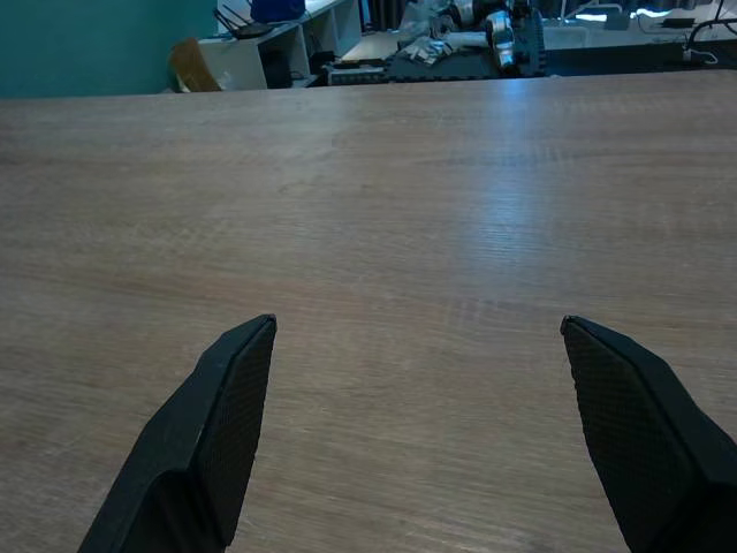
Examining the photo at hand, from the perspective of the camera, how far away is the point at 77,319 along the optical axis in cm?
29.2

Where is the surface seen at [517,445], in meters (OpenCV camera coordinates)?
(0.060, 0.073, 0.193)

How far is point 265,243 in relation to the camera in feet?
1.110

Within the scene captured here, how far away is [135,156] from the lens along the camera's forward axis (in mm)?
513

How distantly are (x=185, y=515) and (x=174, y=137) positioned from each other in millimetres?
550

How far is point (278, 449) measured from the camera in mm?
203

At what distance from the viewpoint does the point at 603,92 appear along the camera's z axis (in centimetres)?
50.4

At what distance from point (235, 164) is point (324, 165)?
92 millimetres

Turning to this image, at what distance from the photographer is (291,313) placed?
273 mm

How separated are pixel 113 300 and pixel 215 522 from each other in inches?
10.69

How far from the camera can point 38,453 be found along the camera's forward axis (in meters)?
0.217

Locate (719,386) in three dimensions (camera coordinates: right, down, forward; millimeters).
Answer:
(150, 52, 205)

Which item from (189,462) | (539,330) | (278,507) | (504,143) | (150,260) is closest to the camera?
(189,462)

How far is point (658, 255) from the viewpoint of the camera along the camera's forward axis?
280mm

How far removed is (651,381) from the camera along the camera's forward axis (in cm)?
7.9

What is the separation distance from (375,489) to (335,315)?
0.340ft

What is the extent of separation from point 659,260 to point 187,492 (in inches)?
11.26

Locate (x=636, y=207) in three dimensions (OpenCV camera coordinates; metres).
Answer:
(0.180, -0.038, 0.323)

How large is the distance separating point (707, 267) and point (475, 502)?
0.634 ft

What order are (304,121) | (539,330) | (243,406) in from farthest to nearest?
(304,121) > (539,330) > (243,406)

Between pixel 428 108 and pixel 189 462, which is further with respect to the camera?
pixel 428 108

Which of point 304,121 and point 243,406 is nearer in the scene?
point 243,406
